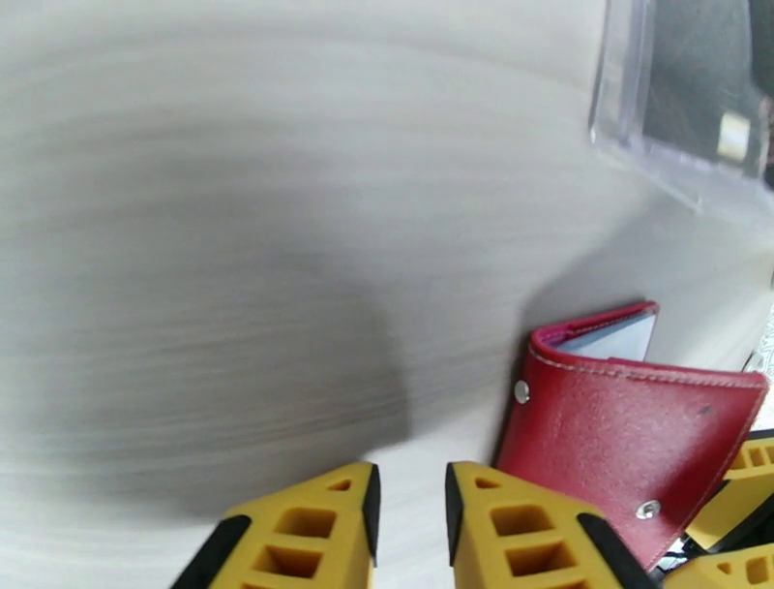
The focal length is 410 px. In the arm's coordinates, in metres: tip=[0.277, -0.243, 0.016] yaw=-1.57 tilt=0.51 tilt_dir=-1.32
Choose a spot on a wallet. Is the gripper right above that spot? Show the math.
Wallet: at (638, 438)
Where the gripper would land: (388, 463)
Gap right in the image ~ 0.058 m
Gap up in the image ~ 0.007 m
Image right, in the arm's axes = (cos(yaw), sin(yaw)) = (cos(-1.57), sin(-1.57)) = (0.001, -1.000)
Image up, in the arm's axes = (-sin(yaw), cos(yaw)) = (1.000, 0.001)
Move = gap right * image right + gap up * image up = 0.058 * (0.001, -1.000) + 0.007 * (1.000, 0.001) = (0.007, -0.058) m
Goal = tip + move = (0.277, -0.243) + (0.007, -0.058) = (0.284, -0.301) m
Length of the move = sqrt(0.007**2 + (-0.058)**2) = 0.058 m
Lined up (within 0.02 m)? 0.058 >= 0.02, so no
